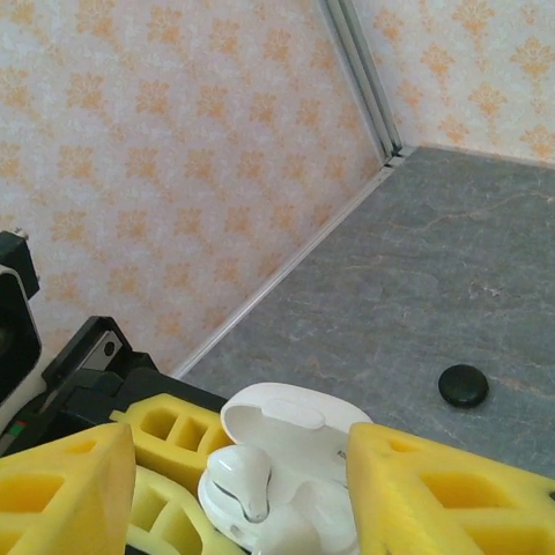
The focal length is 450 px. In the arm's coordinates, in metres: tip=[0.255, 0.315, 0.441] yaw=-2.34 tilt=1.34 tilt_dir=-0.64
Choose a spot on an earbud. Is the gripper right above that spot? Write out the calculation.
Earbud: at (238, 468)
Spot straight below the gripper: (312, 506)
Gap right in the image ~ -0.013 m
Gap up in the image ~ 0.008 m
Image right, in the arm's axes = (cos(yaw), sin(yaw)) = (cos(-2.34), sin(-2.34)) = (-0.696, -0.718)
Image up, in the arm's axes = (-sin(yaw), cos(yaw)) = (0.718, -0.696)
Move = gap right * image right + gap up * image up = -0.013 * (-0.696, -0.718) + 0.008 * (0.718, -0.696) = (0.015, 0.004) m
Target = tip + move = (0.255, 0.315) + (0.015, 0.004) = (0.270, 0.319) m
Distance to move = sqrt(0.015**2 + 0.004**2) = 0.016 m
Lined up (within 0.02 m)? 0.016 < 0.02, so yes
